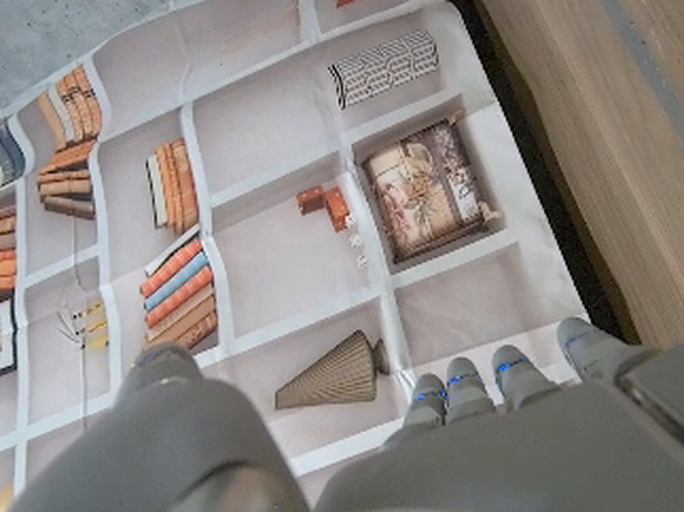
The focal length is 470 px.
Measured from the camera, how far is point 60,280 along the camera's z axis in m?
0.687

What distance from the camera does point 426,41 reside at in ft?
2.035

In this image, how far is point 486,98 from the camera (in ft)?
1.784

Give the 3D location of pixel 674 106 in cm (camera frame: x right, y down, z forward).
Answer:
(20.2, -8.2, 28.1)

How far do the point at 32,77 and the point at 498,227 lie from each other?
1047 millimetres

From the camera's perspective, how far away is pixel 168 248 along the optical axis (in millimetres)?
645

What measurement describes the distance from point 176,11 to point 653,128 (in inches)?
28.77

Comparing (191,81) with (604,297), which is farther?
(191,81)

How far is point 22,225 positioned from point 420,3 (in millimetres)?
657

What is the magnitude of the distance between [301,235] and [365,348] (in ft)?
0.524

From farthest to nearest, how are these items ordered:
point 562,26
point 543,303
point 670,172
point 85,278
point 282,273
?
point 85,278 → point 282,273 → point 543,303 → point 562,26 → point 670,172

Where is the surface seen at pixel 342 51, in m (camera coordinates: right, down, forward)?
(0.003, -0.252, 0.667)

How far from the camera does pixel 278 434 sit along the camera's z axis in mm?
507

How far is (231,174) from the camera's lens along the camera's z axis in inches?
25.68

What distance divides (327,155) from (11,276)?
0.496m

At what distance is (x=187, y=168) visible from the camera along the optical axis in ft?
2.221

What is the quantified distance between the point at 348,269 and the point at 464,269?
137mm

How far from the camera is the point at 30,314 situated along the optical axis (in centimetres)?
68.5

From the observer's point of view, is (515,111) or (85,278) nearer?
(515,111)

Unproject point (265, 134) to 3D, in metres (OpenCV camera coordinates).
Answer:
(-0.099, -0.147, 0.655)

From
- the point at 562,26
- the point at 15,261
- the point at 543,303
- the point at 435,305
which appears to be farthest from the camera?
the point at 15,261

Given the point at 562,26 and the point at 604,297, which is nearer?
the point at 562,26

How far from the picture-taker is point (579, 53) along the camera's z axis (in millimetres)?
391
